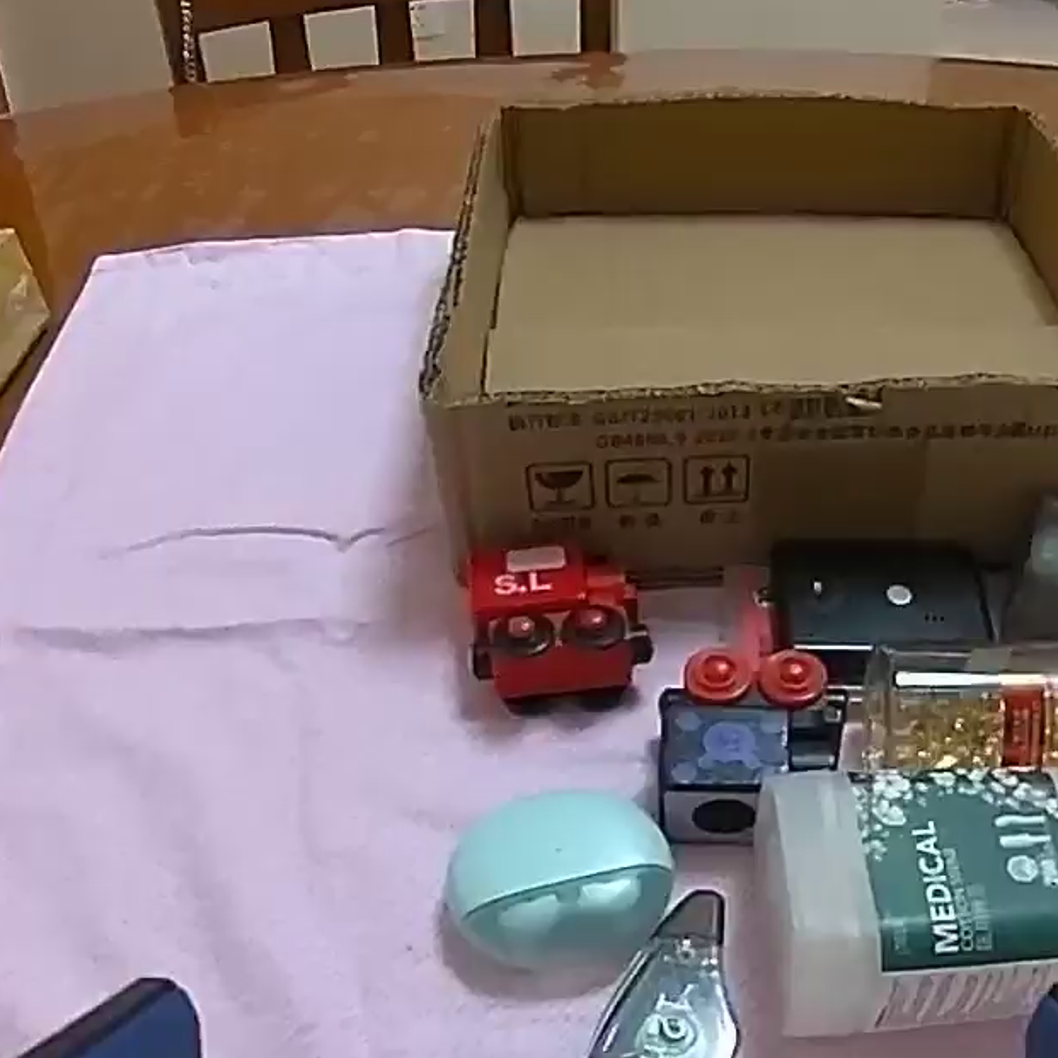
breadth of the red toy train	5.0 centimeters
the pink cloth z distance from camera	37.8 centimeters
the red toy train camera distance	36.9 centimeters
